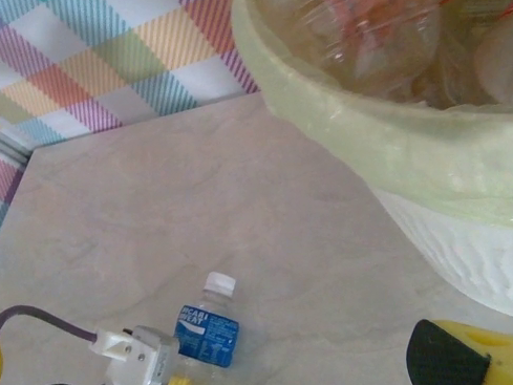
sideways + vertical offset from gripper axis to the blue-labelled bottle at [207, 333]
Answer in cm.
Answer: right by 0.7 / down by 23.2
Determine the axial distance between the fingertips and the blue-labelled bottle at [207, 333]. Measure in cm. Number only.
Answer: 23.2
